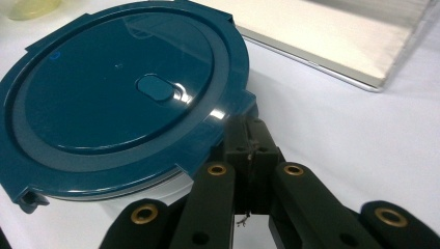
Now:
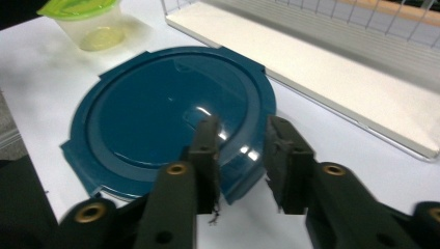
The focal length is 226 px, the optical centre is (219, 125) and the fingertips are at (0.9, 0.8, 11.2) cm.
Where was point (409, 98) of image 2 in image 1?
[357, 30]
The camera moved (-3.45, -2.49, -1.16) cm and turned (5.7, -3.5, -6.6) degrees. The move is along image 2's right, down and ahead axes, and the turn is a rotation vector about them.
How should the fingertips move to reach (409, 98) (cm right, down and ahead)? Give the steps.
In image 1: (357, 30)
Lens distortion: small
Corrected for the turn = (357, 30) rotated by (-5.7, 3.5, 6.6) degrees = (381, 69)
Parallax in y = 69 − 98 = -29 px
Pixels from centre = 69 − 125 = -56 px
Depth = (focal length × move down − pixels from centre × move ahead) / parallax = (226 × (-2.49) − (-56) × (-1.16)) / (-29) = (-562.74 − 64.96) / (-29) = -627.7 / (-29) = 21.6 cm
Right of the camera ≈ 18.4 cm
Down from the camera ≈ -2.6 cm
Offset = (right, down, depth) − fingertips = (18.4, -2.6, 21.6) − (0.9, 0.8, 11.2) = (17.5, -3.4, 10.4) cm
Would closing now pinch that exact spot? no
